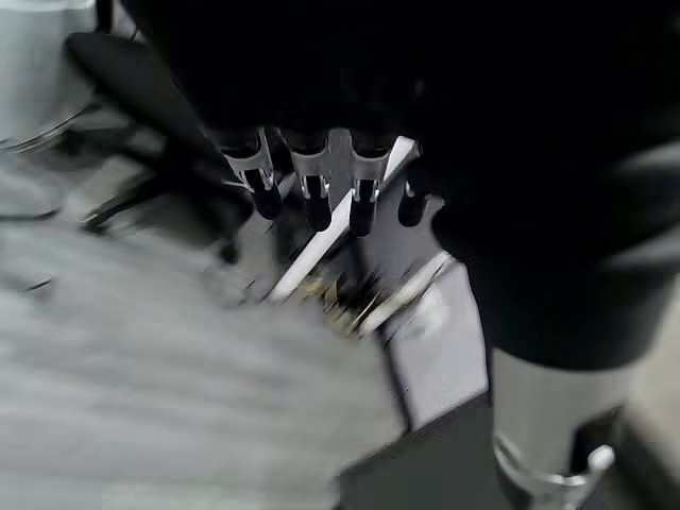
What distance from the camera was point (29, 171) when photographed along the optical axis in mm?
769

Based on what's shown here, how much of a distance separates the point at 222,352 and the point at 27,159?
67.2cm

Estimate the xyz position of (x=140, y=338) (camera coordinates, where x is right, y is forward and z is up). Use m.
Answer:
(-0.428, 0.673, -0.130)

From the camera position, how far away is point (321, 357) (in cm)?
96.5

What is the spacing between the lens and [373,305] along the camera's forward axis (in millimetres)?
1094

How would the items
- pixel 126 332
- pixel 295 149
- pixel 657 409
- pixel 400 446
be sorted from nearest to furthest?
pixel 295 149
pixel 657 409
pixel 400 446
pixel 126 332

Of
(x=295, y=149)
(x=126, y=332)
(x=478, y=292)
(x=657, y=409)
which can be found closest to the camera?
(x=478, y=292)

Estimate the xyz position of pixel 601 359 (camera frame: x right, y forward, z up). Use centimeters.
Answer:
(5.5, 7.1, -1.8)

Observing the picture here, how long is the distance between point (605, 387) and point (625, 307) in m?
0.024

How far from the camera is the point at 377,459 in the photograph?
396mm

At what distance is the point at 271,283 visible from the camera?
1.023 meters

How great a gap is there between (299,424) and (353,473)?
39.3 cm

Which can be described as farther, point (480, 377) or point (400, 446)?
point (480, 377)

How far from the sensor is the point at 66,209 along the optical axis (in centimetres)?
76.4

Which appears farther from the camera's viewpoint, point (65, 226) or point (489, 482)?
point (65, 226)

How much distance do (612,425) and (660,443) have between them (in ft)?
0.694

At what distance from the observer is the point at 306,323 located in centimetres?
101.4

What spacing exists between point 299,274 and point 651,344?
873 millimetres

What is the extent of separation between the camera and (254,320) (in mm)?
897

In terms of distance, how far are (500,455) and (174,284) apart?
0.857m

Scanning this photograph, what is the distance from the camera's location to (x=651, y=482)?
0.708 feet

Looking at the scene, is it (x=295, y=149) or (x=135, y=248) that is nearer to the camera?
(x=295, y=149)

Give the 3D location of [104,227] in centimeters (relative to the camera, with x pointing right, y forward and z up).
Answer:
(-59.4, 79.4, 11.5)
